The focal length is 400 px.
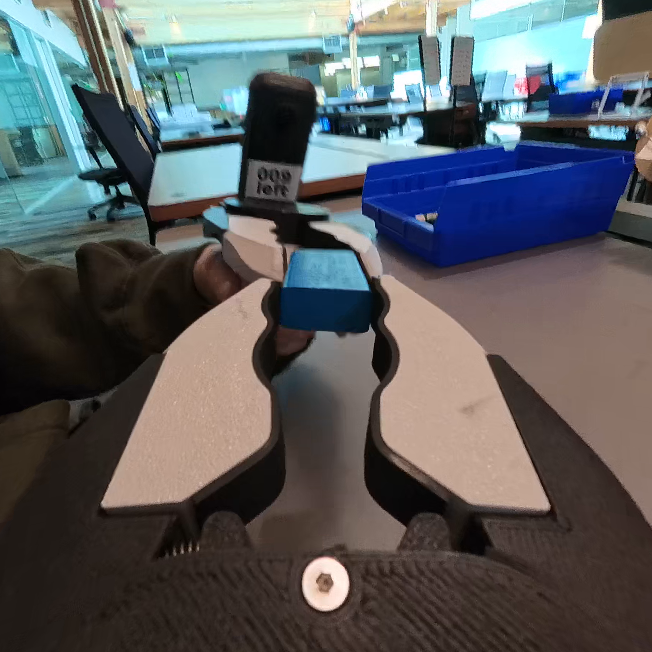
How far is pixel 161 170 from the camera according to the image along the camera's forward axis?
3.986 feet

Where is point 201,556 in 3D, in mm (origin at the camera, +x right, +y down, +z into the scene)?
(-17, 30, 55)

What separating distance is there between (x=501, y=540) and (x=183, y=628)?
44 millimetres

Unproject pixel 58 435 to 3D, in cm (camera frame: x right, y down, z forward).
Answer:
(-18.4, 7.4, 27.7)

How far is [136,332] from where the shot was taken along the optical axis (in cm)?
31.9

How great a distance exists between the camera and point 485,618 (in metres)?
0.049

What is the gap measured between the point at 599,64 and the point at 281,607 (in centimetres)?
240.0

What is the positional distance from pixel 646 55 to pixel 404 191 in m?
1.725

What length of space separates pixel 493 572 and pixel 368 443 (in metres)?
0.031

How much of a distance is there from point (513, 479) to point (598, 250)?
536 mm

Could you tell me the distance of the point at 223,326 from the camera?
0.103 meters

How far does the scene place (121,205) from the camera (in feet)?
13.694

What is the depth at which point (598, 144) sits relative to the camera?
5.877 feet

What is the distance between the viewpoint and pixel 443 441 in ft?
0.243

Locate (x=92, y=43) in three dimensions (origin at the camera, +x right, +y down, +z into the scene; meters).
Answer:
(-2.462, -2.991, 4.047)

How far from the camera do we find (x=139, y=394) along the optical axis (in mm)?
83

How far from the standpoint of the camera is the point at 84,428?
76mm
